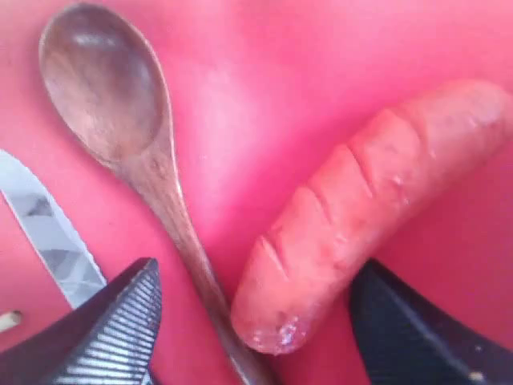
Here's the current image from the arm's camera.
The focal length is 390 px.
**Question:** Distance from the jaw tips to the metal knife located at 48,233 along the approach axis, in mm? Number only.
**Answer:** 26

**Question:** Could you tell me the side and height adjustment to line the gripper up with the pink scored sausage located at 369,201, in mm?
**Answer:** 29 to the right, then 31 up

**Question:** What left/right and up/down correction puts the dark wooden spoon located at 100,80 dead ahead of the jaws, in mm?
**Answer:** 49 to the left, then 56 up

**Question:** Relative to my fingertips, how far to the side is the metal knife located at 48,233, in mm?
**Answer:** 73 to the left

**Question:** remaining end effector advance to the dark wooden spoon located at 100,80, in mm? Number only.
**Answer:** 31

